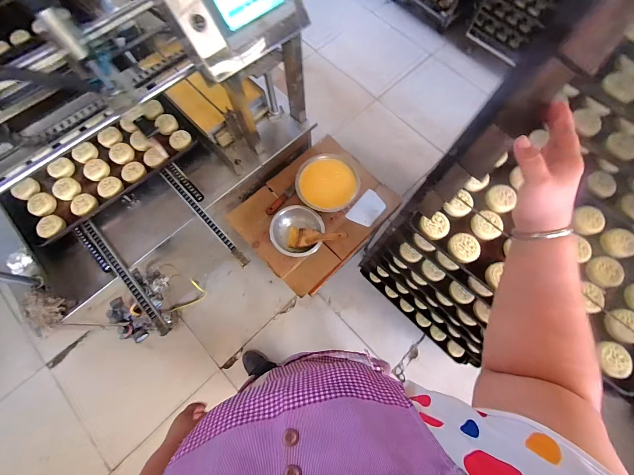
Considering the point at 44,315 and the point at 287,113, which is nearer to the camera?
the point at 44,315

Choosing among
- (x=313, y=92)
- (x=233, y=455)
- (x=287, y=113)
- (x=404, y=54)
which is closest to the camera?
(x=233, y=455)

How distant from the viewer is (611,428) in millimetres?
1515

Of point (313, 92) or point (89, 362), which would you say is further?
point (313, 92)

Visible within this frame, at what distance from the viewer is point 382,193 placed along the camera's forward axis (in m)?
1.057

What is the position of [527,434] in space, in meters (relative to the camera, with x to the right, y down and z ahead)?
(0.190, 0.178, 0.248)

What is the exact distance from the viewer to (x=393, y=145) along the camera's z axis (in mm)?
1738

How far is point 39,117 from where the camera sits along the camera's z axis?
1005 millimetres

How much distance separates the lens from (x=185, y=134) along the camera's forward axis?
951 mm

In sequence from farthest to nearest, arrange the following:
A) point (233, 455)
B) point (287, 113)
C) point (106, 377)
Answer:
point (106, 377) → point (287, 113) → point (233, 455)

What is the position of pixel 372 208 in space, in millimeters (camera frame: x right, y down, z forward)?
(210, -109, 1033)

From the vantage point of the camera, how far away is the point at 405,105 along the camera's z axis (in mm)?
1946

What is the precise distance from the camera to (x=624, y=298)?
698 millimetres

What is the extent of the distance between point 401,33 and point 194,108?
2027 mm

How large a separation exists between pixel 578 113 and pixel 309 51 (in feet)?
6.340

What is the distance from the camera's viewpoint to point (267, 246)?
99.8 cm

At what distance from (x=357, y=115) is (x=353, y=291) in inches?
44.75

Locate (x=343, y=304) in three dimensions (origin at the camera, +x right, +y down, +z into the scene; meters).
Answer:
(0.140, 0.360, 1.484)

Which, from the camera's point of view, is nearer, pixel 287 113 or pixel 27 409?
pixel 287 113

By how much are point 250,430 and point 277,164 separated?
94.3 centimetres

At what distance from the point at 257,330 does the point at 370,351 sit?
60.1 cm

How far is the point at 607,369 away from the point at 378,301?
91.8 cm

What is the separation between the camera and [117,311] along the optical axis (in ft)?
3.481
